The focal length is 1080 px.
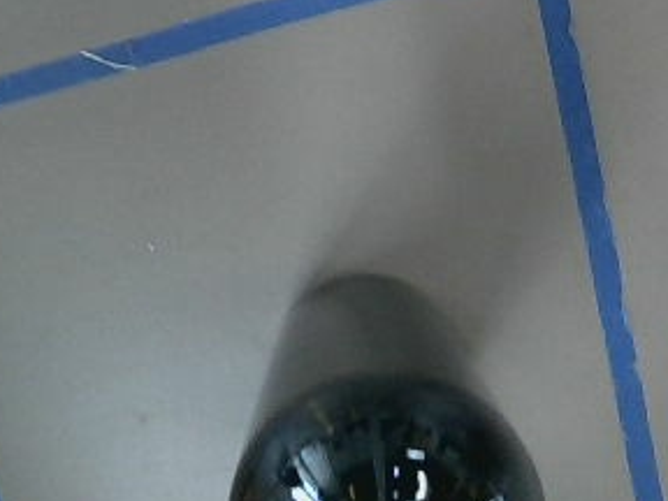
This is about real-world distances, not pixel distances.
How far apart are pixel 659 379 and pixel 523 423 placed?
0.167ft

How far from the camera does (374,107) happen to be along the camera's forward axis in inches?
15.00

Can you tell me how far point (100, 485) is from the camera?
40.2cm

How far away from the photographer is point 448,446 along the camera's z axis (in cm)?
23.0

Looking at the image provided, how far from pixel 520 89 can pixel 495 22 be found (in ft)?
0.080

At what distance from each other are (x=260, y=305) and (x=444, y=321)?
0.066 metres

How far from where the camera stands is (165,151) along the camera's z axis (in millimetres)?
383

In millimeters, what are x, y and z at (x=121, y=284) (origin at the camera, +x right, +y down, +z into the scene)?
(-78, 12, 390)

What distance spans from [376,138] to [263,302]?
0.072 meters

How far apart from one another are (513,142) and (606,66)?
0.040 m

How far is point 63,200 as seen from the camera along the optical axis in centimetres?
38.6

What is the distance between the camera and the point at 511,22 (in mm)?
376

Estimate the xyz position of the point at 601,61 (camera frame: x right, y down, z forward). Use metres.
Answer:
(0.091, -0.064, 0.378)

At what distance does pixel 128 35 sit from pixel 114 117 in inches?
1.12

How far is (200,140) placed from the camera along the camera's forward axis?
38.3 cm

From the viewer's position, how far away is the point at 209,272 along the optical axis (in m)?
0.390

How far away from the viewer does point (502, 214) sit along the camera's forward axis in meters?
0.386

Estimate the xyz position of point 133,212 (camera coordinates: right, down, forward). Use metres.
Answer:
(-0.072, -0.014, 0.387)
